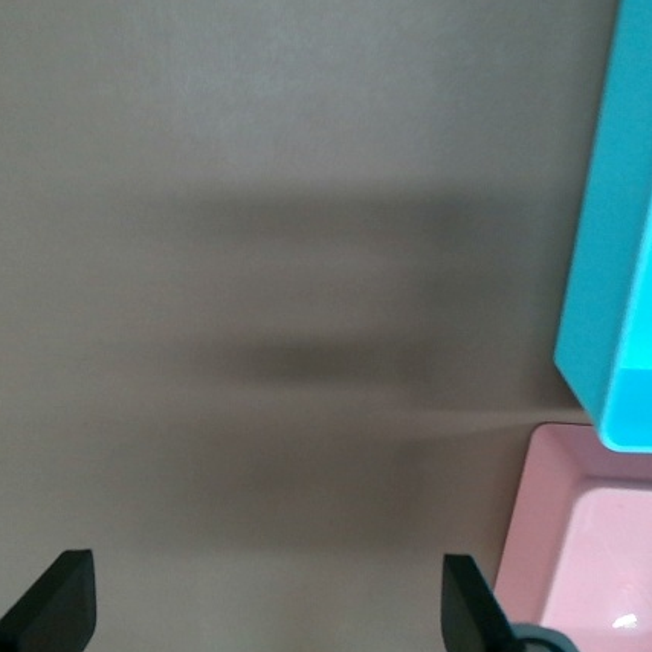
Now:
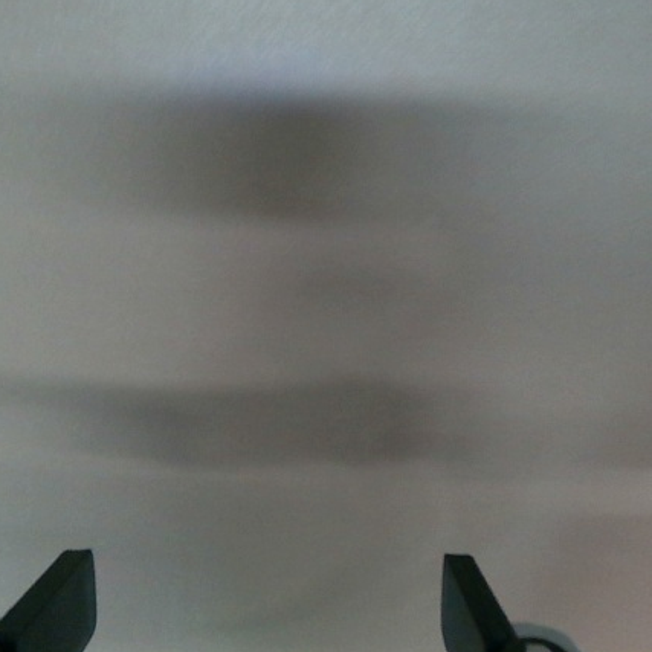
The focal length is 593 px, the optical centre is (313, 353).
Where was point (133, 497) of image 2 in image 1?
[161, 440]
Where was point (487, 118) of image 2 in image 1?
[308, 245]
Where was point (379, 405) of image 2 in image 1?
[281, 381]
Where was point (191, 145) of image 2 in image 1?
[180, 265]
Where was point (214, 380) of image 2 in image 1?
[198, 373]
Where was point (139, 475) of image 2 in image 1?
[164, 427]
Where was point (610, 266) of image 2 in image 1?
[379, 305]
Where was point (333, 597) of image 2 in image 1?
[274, 498]
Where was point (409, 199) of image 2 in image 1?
[279, 281]
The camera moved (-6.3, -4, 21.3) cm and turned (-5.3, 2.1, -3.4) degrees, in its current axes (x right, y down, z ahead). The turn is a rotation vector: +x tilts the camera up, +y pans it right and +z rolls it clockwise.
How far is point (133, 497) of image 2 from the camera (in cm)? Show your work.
In image 1: (161, 440)
Lens distortion: small
With the camera's turn undone = (161, 440) rotated by (5.3, -2.1, 3.4) degrees = (136, 375)
Disparity in y = 375 - 497 = -122 px
Pixels from centre = 375 - 353 = 22 px
Depth = (focal length × move down - pixels from centre × move ahead) / disparity = (593 × (-4) - 22 × 21.3) / (-122) = (-2372 - 468.6) / (-122) = -2840.6 / (-122) = 23.3 cm
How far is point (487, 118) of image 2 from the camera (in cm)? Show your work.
In image 1: (308, 245)
Lens distortion: small
With the camera's turn undone = (308, 245) rotated by (5.3, -2.1, 3.4) degrees = (294, 186)
Disparity in x = 294 - 487 = -193 px
Pixels from centre = 294 - 313 = -19 px
Depth = (focal length × move right - pixels from centre × move ahead) / disparity = (593 × (-6.3) - (-19) × 21.3) / (-193) = (-3735.9 - (-404.7)) / (-193) = -3331.2 / (-193) = 17.3 cm
